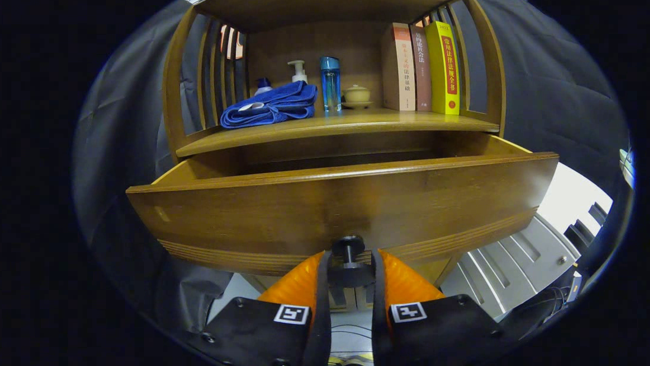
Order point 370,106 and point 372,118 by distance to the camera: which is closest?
Point 372,118
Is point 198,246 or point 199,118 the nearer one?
Point 198,246
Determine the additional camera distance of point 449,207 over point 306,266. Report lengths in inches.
~0.9 inches
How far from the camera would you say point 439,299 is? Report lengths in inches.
~2.4 inches
